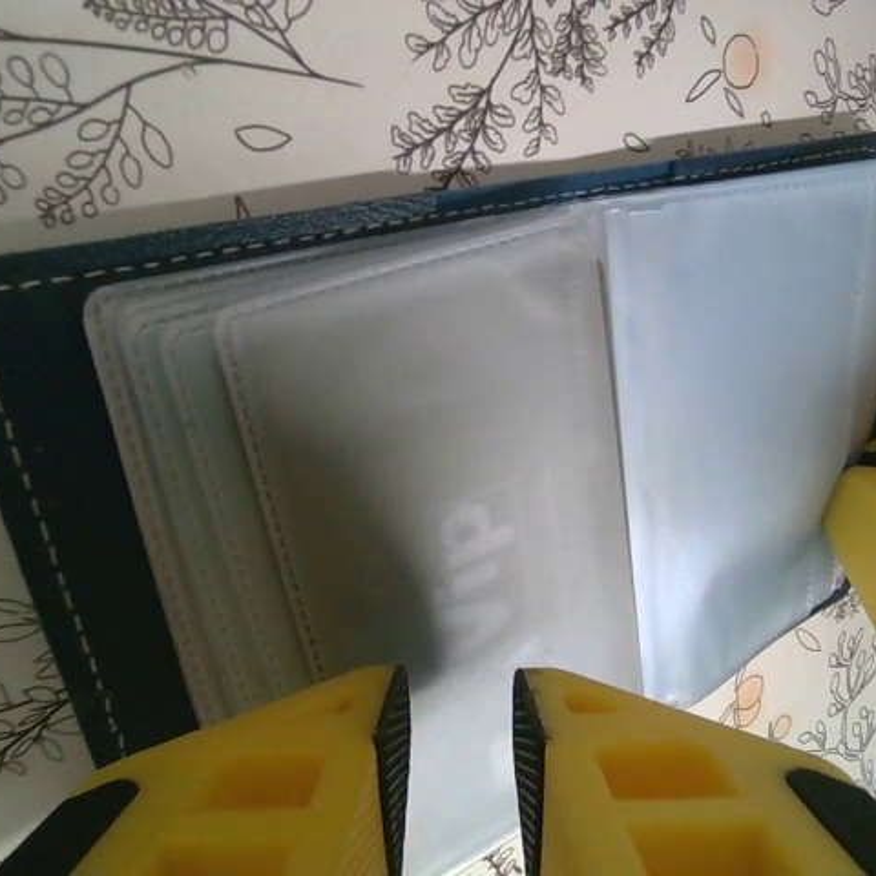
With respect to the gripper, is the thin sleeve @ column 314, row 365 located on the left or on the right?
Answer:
Left
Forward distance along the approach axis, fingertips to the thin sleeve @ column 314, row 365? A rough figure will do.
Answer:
Approx. 1 cm
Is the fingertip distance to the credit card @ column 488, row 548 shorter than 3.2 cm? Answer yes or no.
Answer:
Yes
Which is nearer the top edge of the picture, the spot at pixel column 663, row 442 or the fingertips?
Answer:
The spot at pixel column 663, row 442
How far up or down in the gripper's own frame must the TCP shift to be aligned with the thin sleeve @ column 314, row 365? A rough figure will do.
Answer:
Up by 4 cm
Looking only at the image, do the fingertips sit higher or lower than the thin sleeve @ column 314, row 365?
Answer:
Lower
